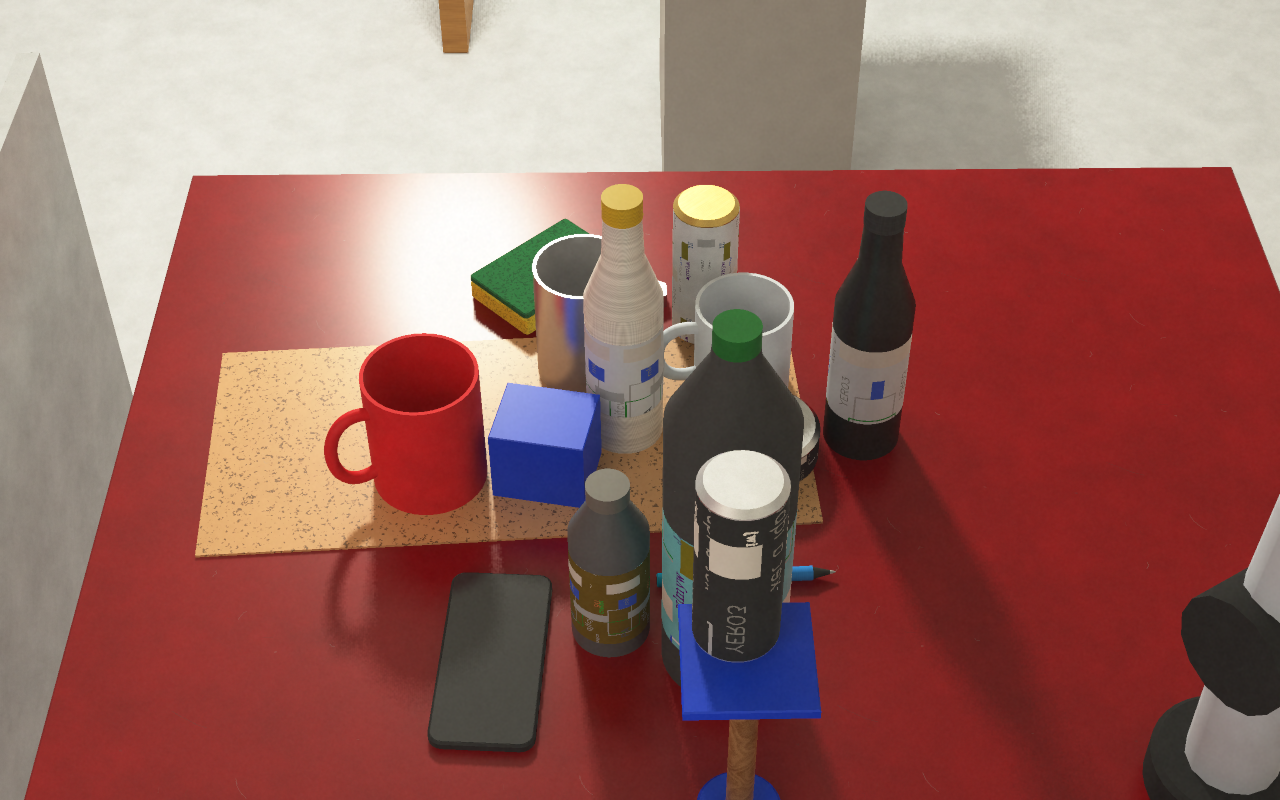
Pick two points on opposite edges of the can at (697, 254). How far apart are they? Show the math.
Real size ≈ 5.2 cm
Edges: (672, 254), (737, 255)
Size in the image = √((737 - 672)² + (255 - 254)²) = 65 px
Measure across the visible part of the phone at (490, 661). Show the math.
Real size ≈ 7.3 cm
Edges: (440, 656), (543, 667)
Size in the image = √((543 - 440)² + (667 - 656)²) = 104 px
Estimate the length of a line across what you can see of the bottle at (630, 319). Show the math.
Real size ≈ 5.9 cm
Edges: (584, 319), (663, 319)
Size in the image = 663 - 584 = 79 px
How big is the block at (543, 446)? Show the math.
Real size ≈ 8.6 cm
Edges: (536, 501), (552, 389)
Size in the image = √((552 - 536)² + (501 - 389)²) = 113 px
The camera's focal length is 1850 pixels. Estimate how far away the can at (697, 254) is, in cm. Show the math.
Distance = focal length × real size / size in the image = 1850 × 5.2 / 65 = 148.0 cm
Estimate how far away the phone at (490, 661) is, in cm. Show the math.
Distance = focal length × real size / size in the image = 1850 × 7.3 / 104 = 129.9 cm
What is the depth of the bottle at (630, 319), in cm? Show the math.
Distance = focal length × real size / size in the image = 1850 × 5.9 / 79 = 138.2 cm
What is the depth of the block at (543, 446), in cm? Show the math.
Distance = focal length × real size / size in the image = 1850 × 8.6 / 113 = 140.8 cm
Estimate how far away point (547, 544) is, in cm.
139.0
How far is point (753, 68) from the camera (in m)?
2.778
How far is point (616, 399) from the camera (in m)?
1.414
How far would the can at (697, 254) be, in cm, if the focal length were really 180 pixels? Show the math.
Distance = focal length × real size / size in the image = 180 × 5.2 / 65 = 14.4 cm
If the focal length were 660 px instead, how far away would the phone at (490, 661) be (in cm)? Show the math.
Distance = focal length × real size / size in the image = 660 × 7.3 / 104 = 46.3 cm
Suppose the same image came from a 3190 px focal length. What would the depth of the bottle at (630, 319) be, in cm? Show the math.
Distance = focal length × real size / size in the image = 3190 × 5.9 / 79 = 238.2 cm
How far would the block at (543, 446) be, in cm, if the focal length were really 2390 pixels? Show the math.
Distance = focal length × real size / size in the image = 2390 × 8.6 / 113 = 181.9 cm
